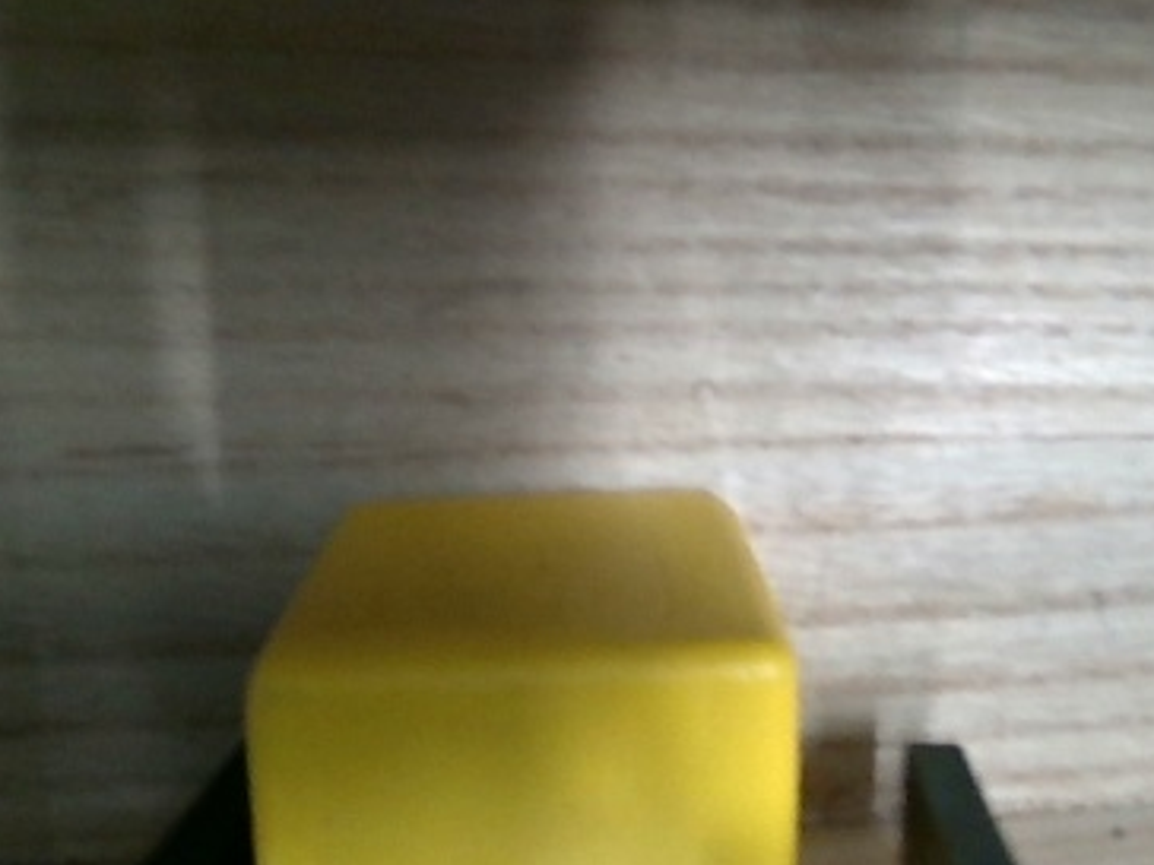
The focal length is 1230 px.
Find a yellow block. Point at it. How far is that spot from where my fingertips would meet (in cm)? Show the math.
Where the fingertips would meet: pixel (614, 790), depth ≈ 16.4 cm
Yellow block: pixel (521, 727), depth ≈ 10.9 cm
Ahead = object depth - fingertip depth = 10.9 - 16.4 = -5.5 cm
Right of the fingertips ≈ -0.5 cm
Down from the fingertips ≈ -2.6 cm
Total distance = √(ahead² + right² + down²) = √((-5.5)² + (-0.5)² + (-2.6)²) = 6.1 cm
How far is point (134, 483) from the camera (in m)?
0.151
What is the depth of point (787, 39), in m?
0.151
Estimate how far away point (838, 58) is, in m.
0.152
